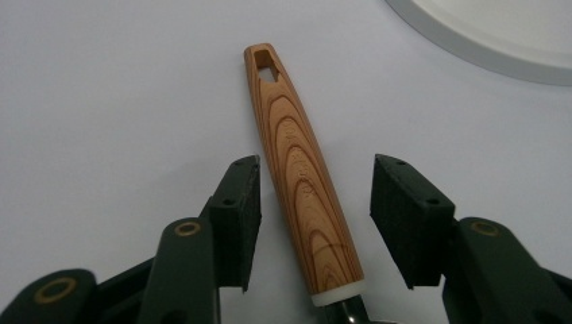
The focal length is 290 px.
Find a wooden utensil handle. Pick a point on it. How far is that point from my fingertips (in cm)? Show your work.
Where the fingertips would meet: pixel (311, 181), depth: about 11.4 cm
Wooden utensil handle: pixel (323, 242), depth: about 10.3 cm
Forward = object depth - fingertip depth = 10.3 - 11.4 = -1.1 cm
Right of the fingertips: about 0.3 cm
Down from the fingertips: about 2.1 cm
Total distance = sqrt(forward^2 + right^2 + down^2) = sqrt((-1.1)^2 + 0.3^2 + 2.1^2) = 2.4 cm
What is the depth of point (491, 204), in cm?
12.9
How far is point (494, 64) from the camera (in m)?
0.153
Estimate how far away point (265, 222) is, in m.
0.124
